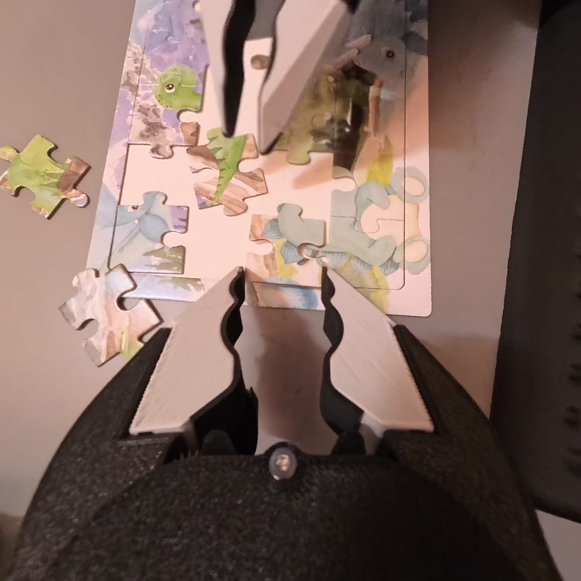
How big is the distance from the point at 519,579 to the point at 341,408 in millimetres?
39

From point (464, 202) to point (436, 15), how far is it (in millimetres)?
142

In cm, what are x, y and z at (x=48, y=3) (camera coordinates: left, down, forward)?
(18.4, -21.8, 20.0)

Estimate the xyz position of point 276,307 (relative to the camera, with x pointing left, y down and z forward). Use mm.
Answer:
(9, 11, 158)

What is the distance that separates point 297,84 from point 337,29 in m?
0.022

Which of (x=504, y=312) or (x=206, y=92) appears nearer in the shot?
(x=504, y=312)

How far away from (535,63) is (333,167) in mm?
158

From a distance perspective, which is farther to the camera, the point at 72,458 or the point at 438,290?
the point at 438,290

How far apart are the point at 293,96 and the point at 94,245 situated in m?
0.148

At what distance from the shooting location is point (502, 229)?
0.164 m

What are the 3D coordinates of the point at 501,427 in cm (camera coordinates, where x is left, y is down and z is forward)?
(-11.2, 7.4, 13.9)

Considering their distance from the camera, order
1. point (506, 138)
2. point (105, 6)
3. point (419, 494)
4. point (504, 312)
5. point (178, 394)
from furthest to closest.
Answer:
point (105, 6)
point (506, 138)
point (504, 312)
point (178, 394)
point (419, 494)

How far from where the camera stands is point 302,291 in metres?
0.159

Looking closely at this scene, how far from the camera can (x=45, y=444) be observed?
14.6cm

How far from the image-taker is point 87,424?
6.0cm

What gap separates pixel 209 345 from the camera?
8.3 cm

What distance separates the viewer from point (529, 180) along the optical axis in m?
0.165

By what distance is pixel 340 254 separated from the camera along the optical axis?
163 millimetres

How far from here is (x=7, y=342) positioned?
0.513 ft

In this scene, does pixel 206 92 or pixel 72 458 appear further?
pixel 206 92

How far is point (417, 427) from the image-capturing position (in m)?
0.062

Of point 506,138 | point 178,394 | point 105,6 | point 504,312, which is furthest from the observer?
point 105,6

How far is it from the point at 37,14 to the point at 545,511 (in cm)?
45.0
